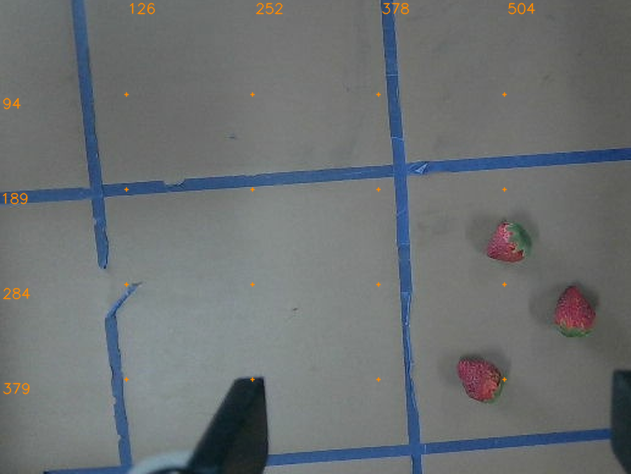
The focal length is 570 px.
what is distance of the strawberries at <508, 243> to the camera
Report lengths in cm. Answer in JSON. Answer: {"answer_cm": 43.9}
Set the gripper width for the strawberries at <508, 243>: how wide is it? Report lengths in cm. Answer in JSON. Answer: {"answer_cm": 3.2}
